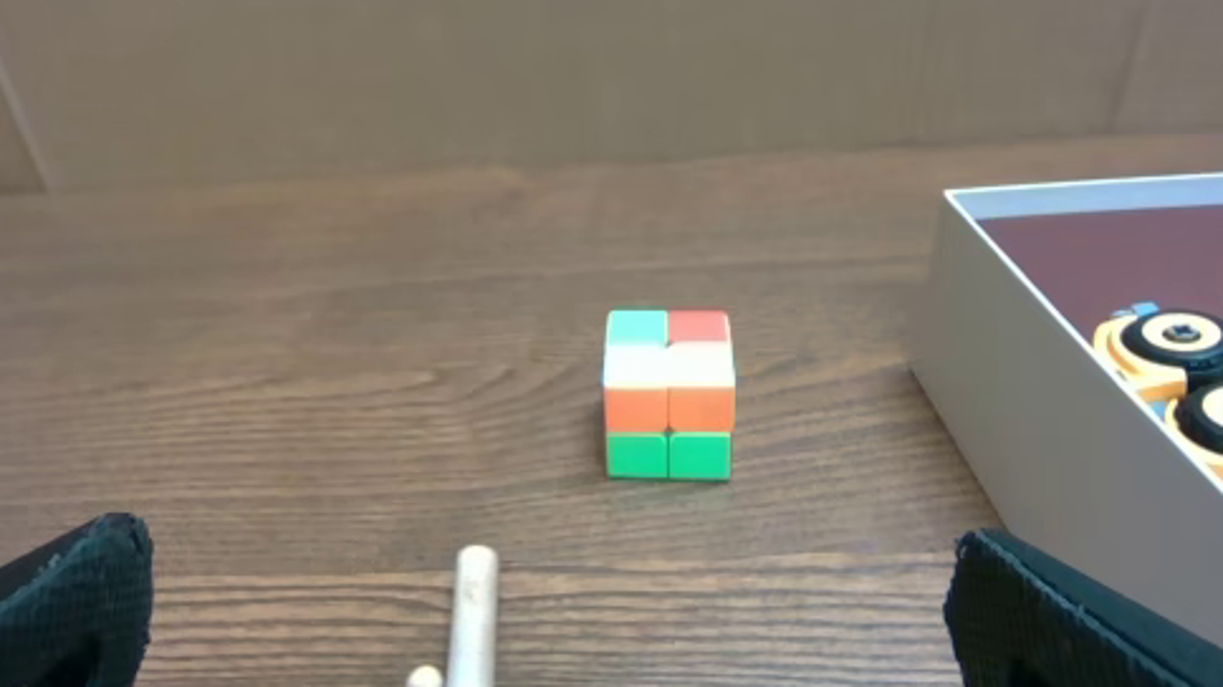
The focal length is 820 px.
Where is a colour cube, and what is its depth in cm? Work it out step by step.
Position in the image: (668, 349)
Endpoints: (669, 311), (669, 478)
Size in pixels = 478 − 311 = 167 px
Real size ≈ 6.7 cm
Depth = focal length × real size / size in pixels = 820 × 6.7 / 167 = 32.9 cm
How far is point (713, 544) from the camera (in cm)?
30.0
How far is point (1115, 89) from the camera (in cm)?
57.3
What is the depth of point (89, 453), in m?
0.370
